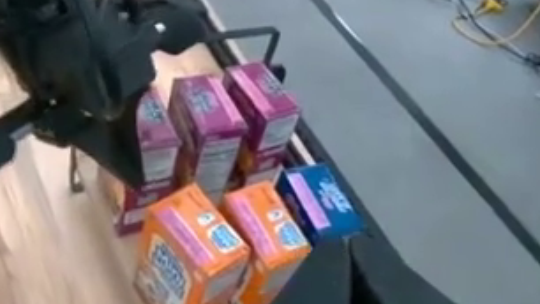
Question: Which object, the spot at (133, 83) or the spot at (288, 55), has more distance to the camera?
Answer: The spot at (288, 55)

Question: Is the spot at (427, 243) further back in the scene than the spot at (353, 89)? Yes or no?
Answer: No

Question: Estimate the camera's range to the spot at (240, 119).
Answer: 0.50 metres

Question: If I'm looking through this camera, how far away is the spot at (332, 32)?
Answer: 2.45 metres

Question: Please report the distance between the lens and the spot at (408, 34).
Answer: 2.60 metres

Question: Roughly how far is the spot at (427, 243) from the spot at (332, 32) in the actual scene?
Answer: 1.06 metres

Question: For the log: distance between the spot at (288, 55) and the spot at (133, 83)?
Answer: 1.95 metres

